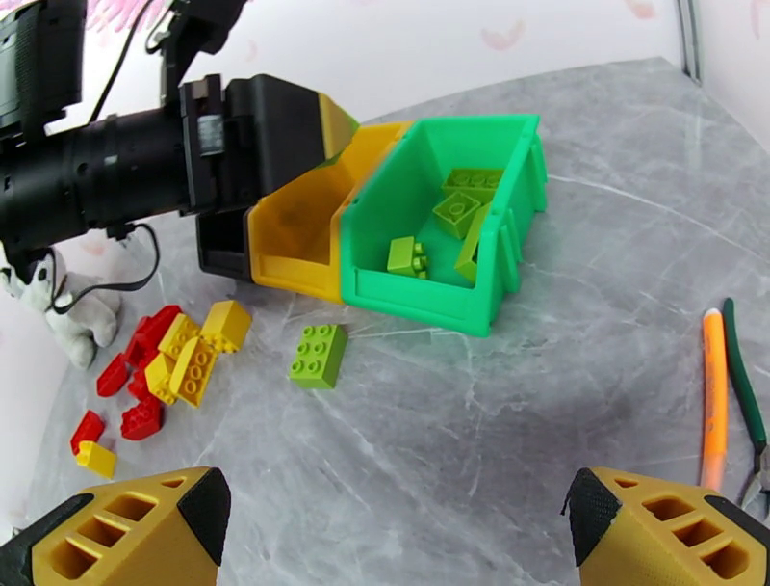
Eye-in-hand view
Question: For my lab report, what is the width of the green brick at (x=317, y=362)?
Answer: approximately 1.4 inches

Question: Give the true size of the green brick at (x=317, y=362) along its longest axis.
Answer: approximately 2.1 inches

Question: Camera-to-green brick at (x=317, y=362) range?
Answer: approximately 11.6 inches

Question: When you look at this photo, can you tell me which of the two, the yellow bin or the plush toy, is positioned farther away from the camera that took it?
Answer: the plush toy

